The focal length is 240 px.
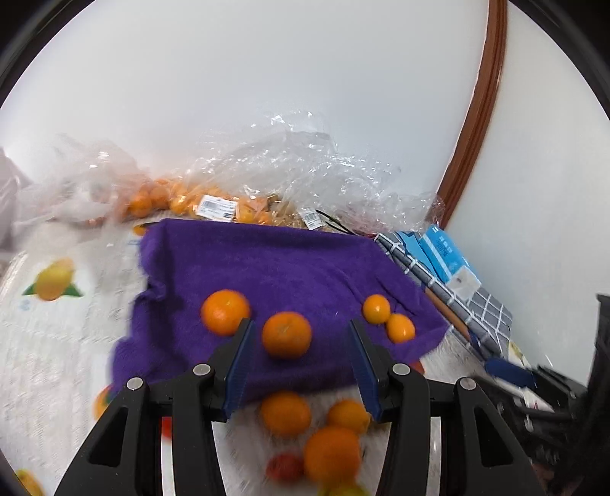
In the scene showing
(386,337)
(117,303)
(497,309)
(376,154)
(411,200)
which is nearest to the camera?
(117,303)

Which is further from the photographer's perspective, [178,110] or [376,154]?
[376,154]

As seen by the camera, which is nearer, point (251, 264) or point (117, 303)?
point (117, 303)

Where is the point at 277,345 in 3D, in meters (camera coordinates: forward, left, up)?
(0.177, 0.019, -0.063)

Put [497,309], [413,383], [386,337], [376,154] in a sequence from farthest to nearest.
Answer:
[376,154] > [497,309] > [386,337] > [413,383]

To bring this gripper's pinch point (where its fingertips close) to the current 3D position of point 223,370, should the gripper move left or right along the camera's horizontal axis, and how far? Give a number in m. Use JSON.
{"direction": "left", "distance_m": 0.027}

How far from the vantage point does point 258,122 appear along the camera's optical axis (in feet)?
1.196

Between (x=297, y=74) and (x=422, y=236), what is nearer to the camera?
(x=297, y=74)

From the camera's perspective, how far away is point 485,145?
0.483 m

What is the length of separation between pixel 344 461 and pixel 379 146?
571 mm

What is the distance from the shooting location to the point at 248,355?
9.4cm

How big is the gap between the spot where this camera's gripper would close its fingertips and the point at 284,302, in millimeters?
121

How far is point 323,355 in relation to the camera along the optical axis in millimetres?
208

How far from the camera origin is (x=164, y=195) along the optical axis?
0.318m

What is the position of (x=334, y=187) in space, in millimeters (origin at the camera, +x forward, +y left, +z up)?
(453, -67, 155)

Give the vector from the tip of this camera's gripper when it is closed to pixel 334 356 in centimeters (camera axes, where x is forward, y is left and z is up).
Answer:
(8.1, -3.2, -5.3)

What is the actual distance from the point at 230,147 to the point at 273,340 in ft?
1.133

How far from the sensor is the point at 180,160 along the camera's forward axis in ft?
1.136

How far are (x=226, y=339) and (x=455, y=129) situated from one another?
2.566 feet

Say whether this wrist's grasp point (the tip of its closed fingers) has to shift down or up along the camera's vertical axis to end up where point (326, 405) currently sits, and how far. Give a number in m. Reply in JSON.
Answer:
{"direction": "down", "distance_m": 0.082}

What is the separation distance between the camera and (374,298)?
26.2 centimetres

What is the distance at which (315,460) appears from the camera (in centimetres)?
10.4

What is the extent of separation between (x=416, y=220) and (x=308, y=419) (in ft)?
1.882

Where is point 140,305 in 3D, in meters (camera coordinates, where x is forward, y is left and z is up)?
(0.142, 0.119, -0.030)

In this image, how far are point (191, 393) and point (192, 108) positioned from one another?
0.424 m

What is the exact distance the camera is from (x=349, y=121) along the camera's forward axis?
423mm

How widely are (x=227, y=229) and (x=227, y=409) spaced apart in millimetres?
247
